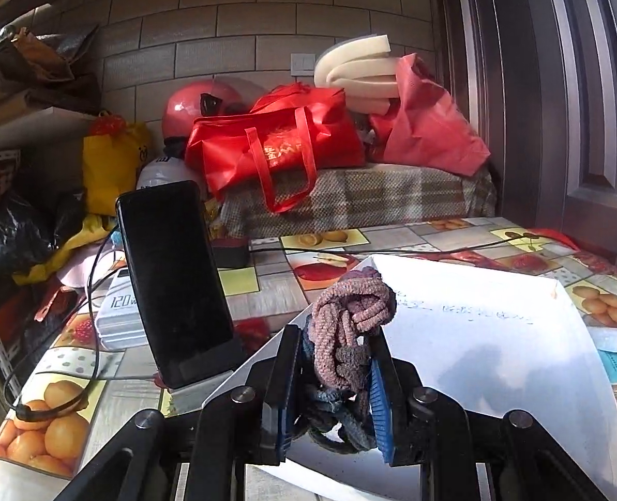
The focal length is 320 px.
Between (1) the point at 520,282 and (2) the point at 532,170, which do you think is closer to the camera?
(1) the point at 520,282

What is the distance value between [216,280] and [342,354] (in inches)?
7.28

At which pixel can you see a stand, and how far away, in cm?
(175,284), 23.6 cm

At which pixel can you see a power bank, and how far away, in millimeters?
(121, 315), 279 millimeters

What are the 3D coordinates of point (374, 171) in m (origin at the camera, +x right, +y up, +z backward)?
(0.157, 0.192, -0.744)

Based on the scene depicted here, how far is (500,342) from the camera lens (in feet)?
0.859

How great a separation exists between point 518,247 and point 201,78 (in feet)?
3.332

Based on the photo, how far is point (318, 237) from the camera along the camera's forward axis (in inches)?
23.83

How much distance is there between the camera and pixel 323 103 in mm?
694

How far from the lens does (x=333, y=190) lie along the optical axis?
2.426 feet

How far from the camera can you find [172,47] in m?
0.841

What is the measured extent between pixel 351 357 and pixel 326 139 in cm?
65.5

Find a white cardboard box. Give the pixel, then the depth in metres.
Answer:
(491,335), 0.274 metres

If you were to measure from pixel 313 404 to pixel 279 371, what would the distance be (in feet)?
0.063

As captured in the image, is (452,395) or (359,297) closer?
(359,297)

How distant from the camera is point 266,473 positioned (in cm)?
15.7

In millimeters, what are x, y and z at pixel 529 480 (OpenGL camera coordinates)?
(43, -46, -39)

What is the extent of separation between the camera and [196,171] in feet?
2.509

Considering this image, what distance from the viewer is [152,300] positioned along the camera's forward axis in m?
0.225

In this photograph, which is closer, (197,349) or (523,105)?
(197,349)
